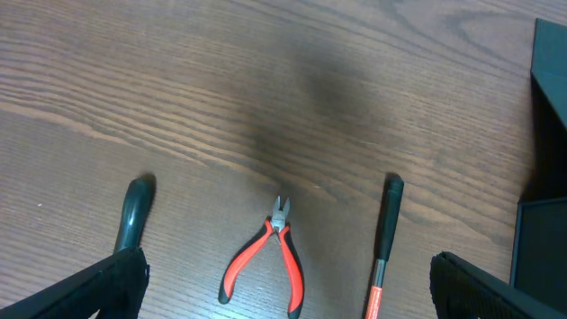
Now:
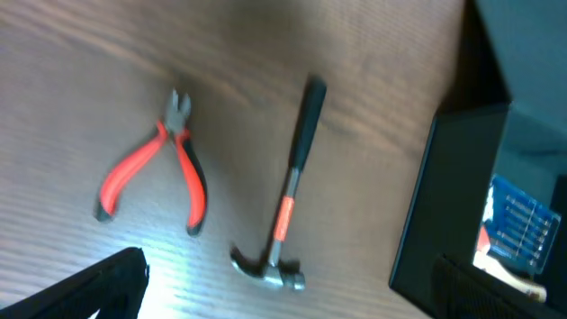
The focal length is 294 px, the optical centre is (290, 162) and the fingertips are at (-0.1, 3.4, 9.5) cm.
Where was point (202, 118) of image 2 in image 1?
[299, 215]
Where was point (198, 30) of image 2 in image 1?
[294, 146]
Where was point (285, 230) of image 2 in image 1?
[375, 318]
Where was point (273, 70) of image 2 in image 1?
[355, 172]
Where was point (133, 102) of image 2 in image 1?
[248, 206]
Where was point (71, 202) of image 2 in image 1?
[201, 285]
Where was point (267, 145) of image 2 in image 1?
[354, 237]
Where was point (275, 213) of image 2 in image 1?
[365, 301]
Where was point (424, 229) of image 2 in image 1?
out of view
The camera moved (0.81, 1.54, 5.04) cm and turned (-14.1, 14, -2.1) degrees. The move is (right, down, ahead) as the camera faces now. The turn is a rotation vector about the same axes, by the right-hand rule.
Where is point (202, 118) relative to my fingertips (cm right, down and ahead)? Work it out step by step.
In image 1: (299, 215)
Lens distortion: small
Without the rotation = (299, 215) rotated by (14.1, -14, 2.1) degrees = (226, 141)
Parallax in x = 226 − 202 = 24 px
Pixels from centre = 226 − 290 = -64 px
Depth = (focal length × move right − pixels from centre × move ahead) / parallax = (294 × 0.81 − (-64) × 5.04) / 24 = (238.14 − (-322.56)) / 24 = 560.7 / 24 = 23.4 cm
Right of the camera = (x − centre x) × depth / focal length = (202 − 290) × 23.4 / 294 = -7.0 cm
Down from the camera = (y − centre y) × depth / focal length = (118 − 162) × 23.4 / 294 = -3.5 cm
Offset = (right, down, depth) − fingertips = (-7.0, -3.5, 23.4) − (-0.1, 3.4, 9.5) = (-6.9, -6.9, 13.9) cm
Is that point where the fingertips would close? no
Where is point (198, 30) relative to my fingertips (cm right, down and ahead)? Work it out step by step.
In image 1: (294, 146)
Lens distortion: small
Without the rotation = (294, 146) rotated by (14.1, -14, 2.1) degrees = (221, 68)
Parallax in y = 68 − 30 = 38 px
Pixels from centre = 68 − 162 = -94 px
Depth = (focal length × move down − pixels from centre × move ahead) / parallax = (294 × 1.54 − (-94) × 5.04) / 38 = (452.76 − (-473.76)) / 38 = 926.52 / 38 = 24.4 cm
Right of the camera ≈ -7.7 cm
Down from the camera ≈ -11.1 cm
Offset = (right, down, depth) − fingertips = (-7.7, -11.1, 24.4) − (-0.1, 3.4, 9.5) = (-7.6, -14.5, 14.9) cm
Is that point where the fingertips would close? no
